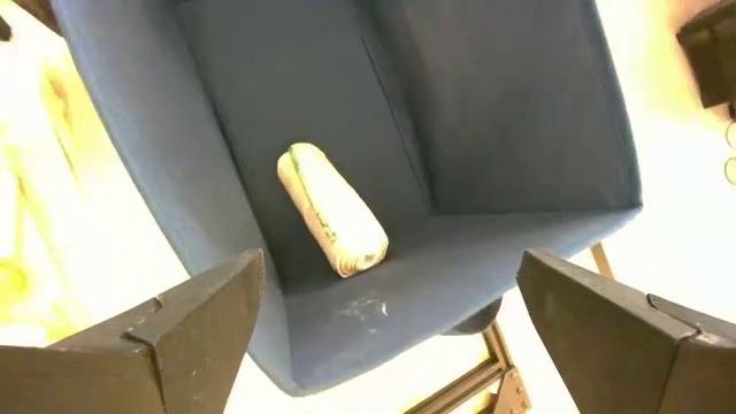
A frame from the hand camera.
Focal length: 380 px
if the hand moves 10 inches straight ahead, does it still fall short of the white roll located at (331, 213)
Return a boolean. false
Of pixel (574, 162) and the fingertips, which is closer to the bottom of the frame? the fingertips
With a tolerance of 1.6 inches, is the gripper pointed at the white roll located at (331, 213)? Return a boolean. false
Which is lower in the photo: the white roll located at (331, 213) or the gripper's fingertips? the gripper's fingertips
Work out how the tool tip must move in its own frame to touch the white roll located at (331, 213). left by 1.6 inches, down by 2.5 inches and forward by 8.1 inches
